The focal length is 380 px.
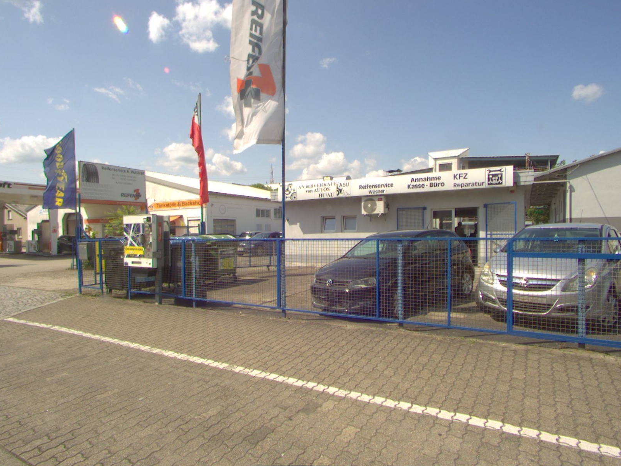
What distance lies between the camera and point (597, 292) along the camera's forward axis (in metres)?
4.50

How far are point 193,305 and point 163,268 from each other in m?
0.96

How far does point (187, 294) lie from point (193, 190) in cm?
2445

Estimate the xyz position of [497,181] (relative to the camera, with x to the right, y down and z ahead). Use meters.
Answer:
(6.02, -1.61, 12.55)

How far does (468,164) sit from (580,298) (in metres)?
76.6

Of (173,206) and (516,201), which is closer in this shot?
(516,201)

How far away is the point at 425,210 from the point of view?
47.1 ft

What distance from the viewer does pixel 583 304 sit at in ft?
15.9

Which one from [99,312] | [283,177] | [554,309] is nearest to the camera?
[554,309]

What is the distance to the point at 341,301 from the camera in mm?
5794

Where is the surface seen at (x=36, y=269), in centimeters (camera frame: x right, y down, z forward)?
(-1230, 157, 1667)

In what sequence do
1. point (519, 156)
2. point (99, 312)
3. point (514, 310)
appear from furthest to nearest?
point (519, 156)
point (99, 312)
point (514, 310)

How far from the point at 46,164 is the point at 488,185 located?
17704 mm

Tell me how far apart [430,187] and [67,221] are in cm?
4100

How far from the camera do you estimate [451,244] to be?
195 inches

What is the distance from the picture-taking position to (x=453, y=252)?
4933 millimetres

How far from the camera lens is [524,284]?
541 cm

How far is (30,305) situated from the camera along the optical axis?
775 centimetres

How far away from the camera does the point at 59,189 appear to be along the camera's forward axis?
1635 centimetres

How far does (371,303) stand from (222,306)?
3.27 m

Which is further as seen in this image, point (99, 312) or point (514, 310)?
point (99, 312)

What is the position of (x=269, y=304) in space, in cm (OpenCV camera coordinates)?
(-87, 146, 807)
